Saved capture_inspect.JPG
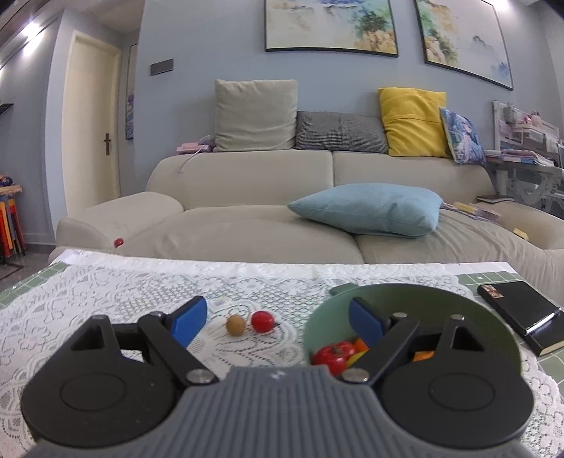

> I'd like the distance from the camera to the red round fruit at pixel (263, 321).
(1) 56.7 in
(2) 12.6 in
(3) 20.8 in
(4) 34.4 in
(2)
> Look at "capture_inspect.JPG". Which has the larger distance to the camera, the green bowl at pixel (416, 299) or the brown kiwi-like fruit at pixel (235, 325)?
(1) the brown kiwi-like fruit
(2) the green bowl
(1)
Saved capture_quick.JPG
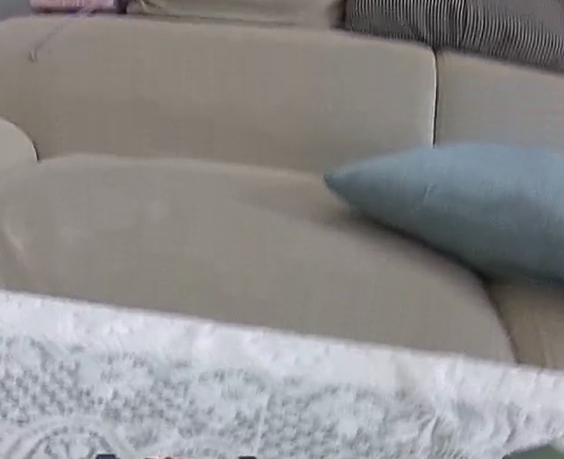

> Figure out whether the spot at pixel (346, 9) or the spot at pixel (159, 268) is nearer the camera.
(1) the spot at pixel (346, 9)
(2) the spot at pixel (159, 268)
(2)
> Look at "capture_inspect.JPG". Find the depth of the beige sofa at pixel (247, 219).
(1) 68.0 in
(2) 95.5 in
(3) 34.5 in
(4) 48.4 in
(3)
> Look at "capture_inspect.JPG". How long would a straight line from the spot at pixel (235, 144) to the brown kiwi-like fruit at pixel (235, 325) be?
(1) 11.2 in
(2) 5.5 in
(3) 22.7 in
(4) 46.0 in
(4)
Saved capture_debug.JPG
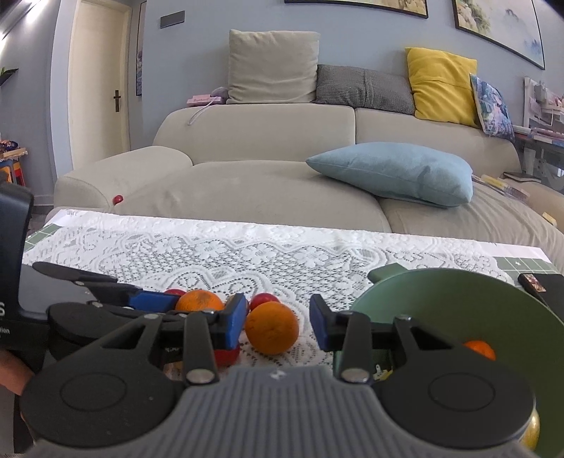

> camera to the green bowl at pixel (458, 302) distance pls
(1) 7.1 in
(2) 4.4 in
(1)
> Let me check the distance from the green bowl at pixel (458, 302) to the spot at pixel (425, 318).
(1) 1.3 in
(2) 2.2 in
(1)
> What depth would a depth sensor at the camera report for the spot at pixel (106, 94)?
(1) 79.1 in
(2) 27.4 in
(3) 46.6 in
(1)
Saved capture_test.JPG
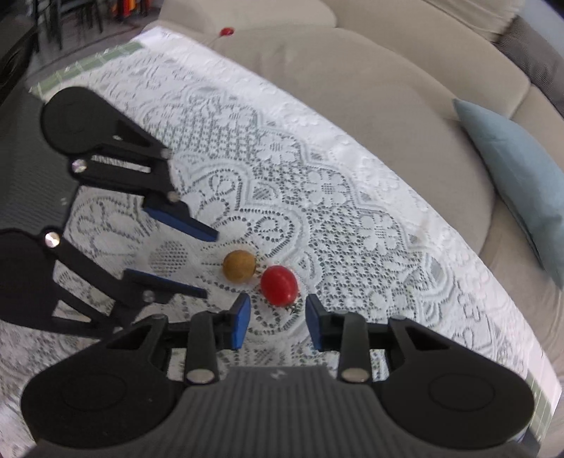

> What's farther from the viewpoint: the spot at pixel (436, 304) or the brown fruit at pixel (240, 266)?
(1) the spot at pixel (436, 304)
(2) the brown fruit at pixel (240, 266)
(1)
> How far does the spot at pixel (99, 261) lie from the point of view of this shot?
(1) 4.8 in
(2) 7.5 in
(2)
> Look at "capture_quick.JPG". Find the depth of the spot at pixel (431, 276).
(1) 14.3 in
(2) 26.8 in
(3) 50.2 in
(2)
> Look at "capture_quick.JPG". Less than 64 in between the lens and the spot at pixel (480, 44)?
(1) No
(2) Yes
(2)
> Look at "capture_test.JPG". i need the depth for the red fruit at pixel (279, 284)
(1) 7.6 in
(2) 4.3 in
(1)
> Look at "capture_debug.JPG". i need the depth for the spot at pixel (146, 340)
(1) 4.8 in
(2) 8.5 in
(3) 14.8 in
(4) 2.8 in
(4)
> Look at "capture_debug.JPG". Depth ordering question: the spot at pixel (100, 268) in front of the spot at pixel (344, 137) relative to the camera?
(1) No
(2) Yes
(2)
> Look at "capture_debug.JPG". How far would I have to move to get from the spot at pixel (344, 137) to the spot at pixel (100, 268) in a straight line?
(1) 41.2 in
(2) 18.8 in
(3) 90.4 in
(1)
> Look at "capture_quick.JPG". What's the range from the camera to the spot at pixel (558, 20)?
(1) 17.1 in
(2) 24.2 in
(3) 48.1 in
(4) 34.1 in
(3)
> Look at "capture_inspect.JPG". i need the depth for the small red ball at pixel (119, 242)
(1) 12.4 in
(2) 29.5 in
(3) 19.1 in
(2)
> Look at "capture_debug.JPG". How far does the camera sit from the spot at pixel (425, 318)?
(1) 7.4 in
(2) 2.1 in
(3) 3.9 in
(1)
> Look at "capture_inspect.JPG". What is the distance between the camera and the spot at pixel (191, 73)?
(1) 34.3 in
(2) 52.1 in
(2)
